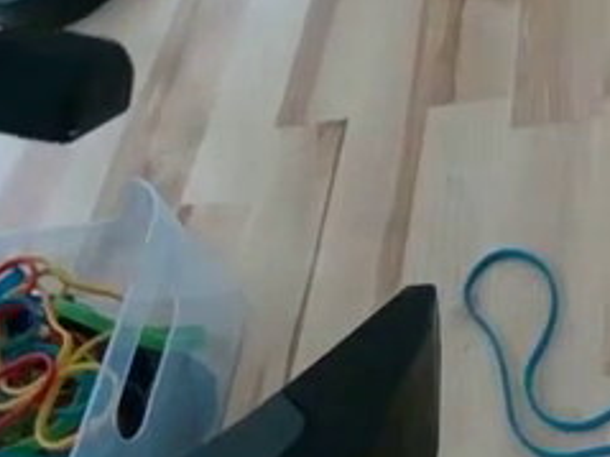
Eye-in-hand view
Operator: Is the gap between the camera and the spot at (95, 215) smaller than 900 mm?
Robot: yes
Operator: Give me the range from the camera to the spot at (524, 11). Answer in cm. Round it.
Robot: approx. 41 cm
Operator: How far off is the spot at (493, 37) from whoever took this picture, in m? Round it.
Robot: approx. 0.41 m
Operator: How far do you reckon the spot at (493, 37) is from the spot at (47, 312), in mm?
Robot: approx. 243 mm
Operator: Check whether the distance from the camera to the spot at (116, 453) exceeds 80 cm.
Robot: no
